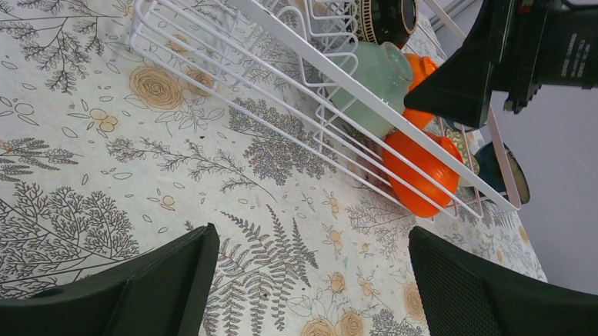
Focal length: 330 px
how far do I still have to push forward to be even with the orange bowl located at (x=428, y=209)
141 mm
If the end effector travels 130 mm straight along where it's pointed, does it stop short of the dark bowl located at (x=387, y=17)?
yes
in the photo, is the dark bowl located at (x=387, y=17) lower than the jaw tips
no
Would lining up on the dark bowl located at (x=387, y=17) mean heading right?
yes
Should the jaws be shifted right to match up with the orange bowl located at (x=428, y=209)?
yes
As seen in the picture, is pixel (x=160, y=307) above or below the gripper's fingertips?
below
